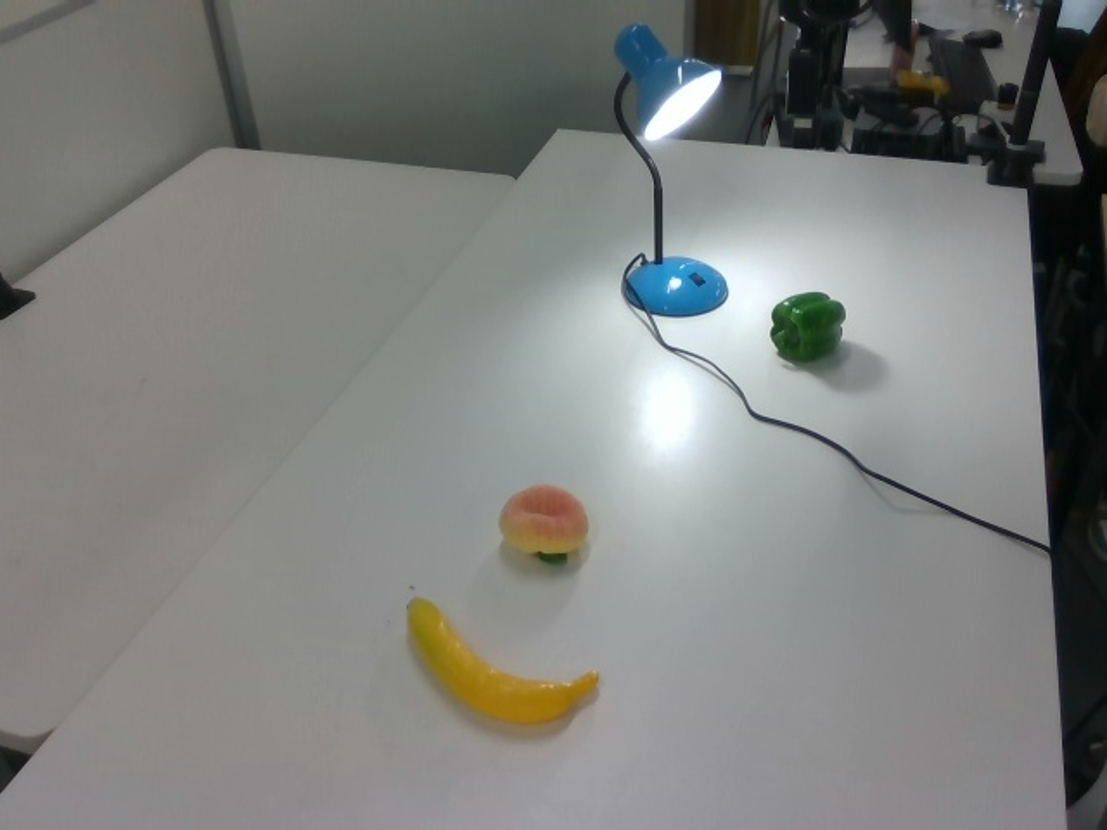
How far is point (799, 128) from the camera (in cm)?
100.5
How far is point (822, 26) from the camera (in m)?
0.96
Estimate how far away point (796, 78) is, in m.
0.96
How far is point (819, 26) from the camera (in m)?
0.96
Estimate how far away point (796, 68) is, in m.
0.96
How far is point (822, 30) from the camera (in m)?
0.96
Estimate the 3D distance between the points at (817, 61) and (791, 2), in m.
0.06
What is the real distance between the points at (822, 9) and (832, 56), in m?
0.05
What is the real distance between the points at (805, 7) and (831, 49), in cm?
5.1
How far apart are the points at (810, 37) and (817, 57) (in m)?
0.03
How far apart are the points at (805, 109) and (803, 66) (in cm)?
3.9
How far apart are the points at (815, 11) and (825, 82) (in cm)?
6.6
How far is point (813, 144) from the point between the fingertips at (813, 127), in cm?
5.0
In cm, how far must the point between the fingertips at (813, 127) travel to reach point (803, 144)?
5.5
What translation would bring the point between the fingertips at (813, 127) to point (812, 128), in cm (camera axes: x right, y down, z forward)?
-1.4, 1.6, -5.2
